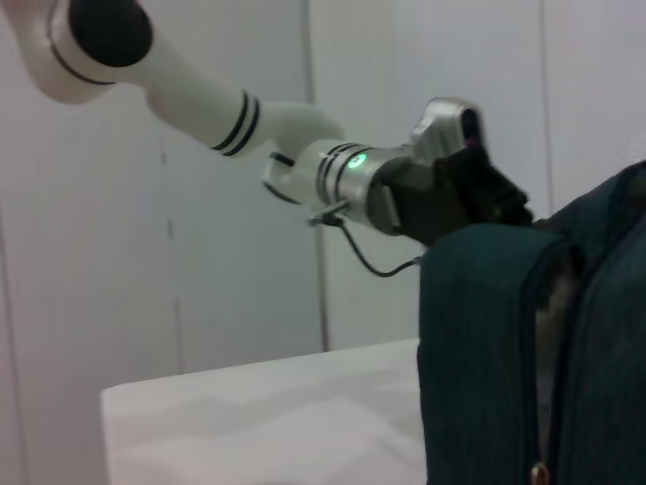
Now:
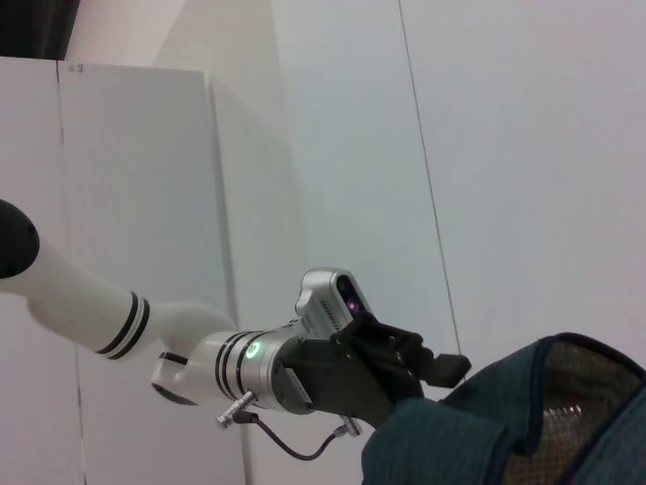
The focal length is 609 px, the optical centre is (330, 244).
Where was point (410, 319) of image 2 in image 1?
[502, 164]
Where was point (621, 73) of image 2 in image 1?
out of view
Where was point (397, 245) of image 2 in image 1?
[496, 83]
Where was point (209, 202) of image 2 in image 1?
[296, 39]
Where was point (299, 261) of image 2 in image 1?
[387, 102]
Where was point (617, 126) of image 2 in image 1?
out of view
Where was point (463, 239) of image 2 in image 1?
[573, 77]
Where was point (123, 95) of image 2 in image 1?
out of view
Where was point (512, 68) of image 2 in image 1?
out of view
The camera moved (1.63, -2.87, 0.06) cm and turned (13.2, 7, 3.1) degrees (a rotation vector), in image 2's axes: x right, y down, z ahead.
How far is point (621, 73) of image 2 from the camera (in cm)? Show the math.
Match in image 1: out of view, so can't triangulate
Estimated depth ~ 57.4 cm
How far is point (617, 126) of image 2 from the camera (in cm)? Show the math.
Match in image 1: out of view, so can't triangulate
Estimated depth ~ 58.2 cm
